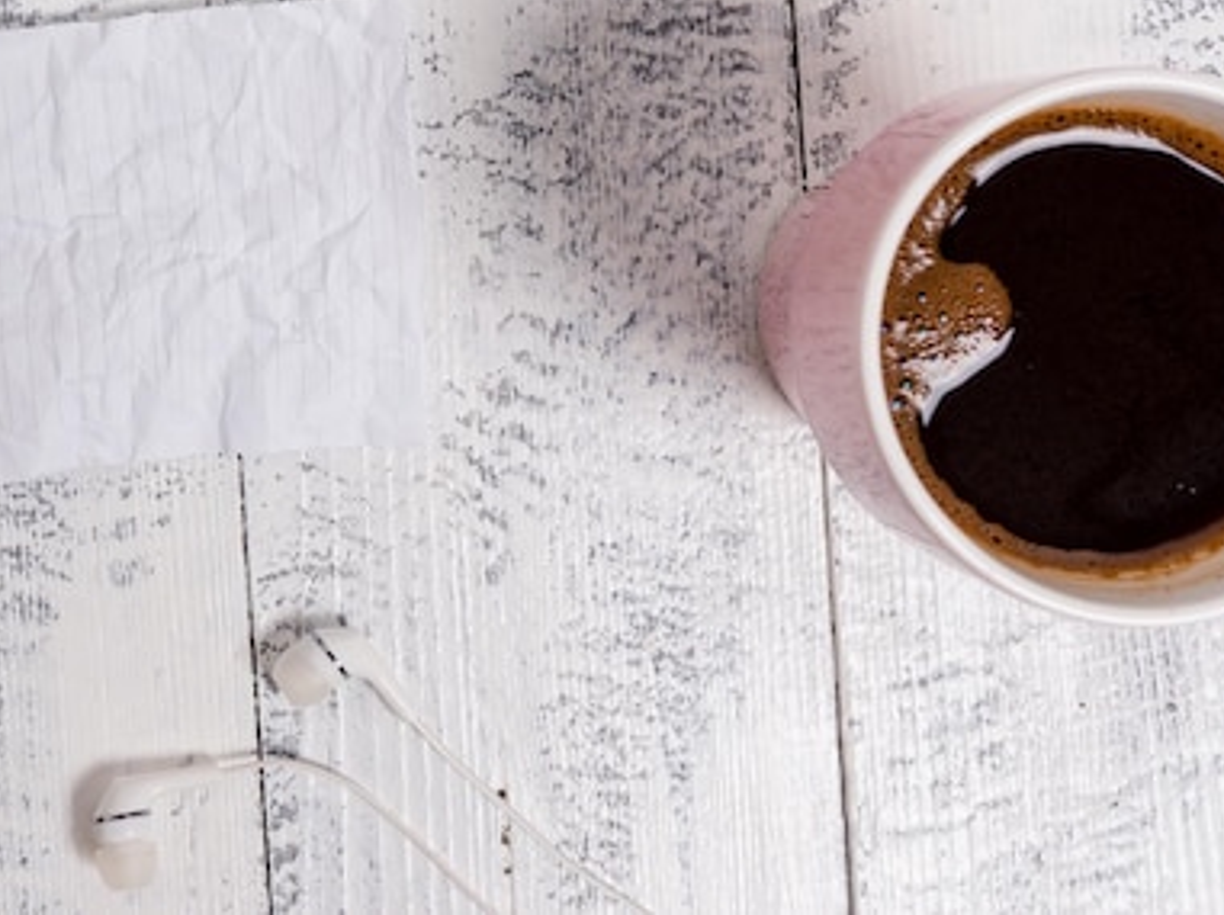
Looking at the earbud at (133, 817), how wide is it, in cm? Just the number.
1.6
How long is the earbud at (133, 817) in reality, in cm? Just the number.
3.0
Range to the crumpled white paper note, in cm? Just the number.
55.8
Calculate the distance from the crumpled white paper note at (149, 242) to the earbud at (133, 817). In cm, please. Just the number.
11.2
